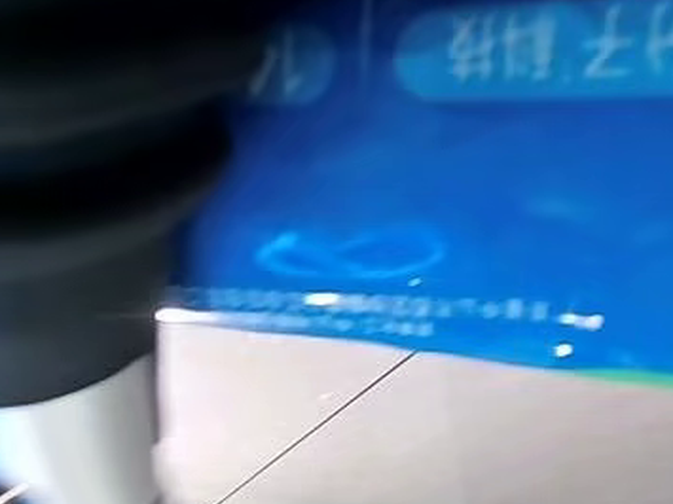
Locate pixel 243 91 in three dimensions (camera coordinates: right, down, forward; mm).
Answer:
(-16, -27, 106)

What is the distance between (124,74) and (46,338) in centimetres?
6.2

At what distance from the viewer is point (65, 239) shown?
0.334 ft

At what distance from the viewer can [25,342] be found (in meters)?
0.121

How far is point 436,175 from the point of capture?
0.325ft

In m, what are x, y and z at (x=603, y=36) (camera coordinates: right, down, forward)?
(0.052, -0.042, 0.120)

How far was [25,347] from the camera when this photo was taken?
122 mm

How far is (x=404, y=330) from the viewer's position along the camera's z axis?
0.108m

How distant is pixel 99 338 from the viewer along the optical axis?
12.8 centimetres

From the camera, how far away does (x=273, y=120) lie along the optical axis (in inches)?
4.22

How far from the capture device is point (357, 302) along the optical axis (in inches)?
4.32

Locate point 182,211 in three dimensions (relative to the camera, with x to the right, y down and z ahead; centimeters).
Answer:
(-2.7, -0.7, 10.9)

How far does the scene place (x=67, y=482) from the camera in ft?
0.720
